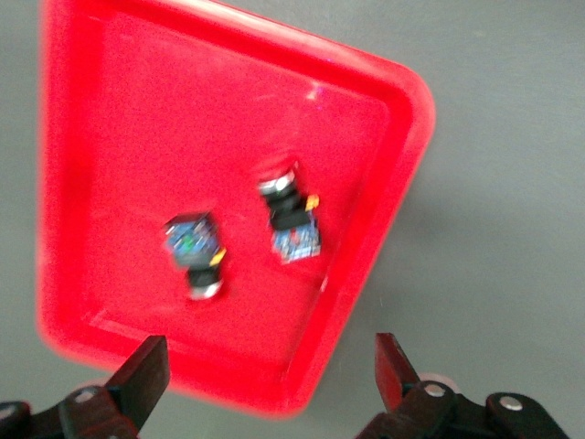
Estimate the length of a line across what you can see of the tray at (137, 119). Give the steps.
Physical size ≈ 27.1 cm
Edges: (41, 149), (378, 251)
Size in pixels = √((378 − 41)² + (251 − 149)²) = 352 px
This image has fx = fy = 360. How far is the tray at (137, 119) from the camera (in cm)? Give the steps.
Distance from the camera = focal length × physical size / size in pixels = 360 × 27.1 / 352 = 27.7 cm
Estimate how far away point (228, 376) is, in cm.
35.6
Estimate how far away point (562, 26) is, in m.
0.230
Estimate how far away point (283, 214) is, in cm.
26.5
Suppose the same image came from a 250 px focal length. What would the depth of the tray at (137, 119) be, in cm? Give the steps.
Distance from the camera = focal length × physical size / size in pixels = 250 × 27.1 / 352 = 19.2 cm
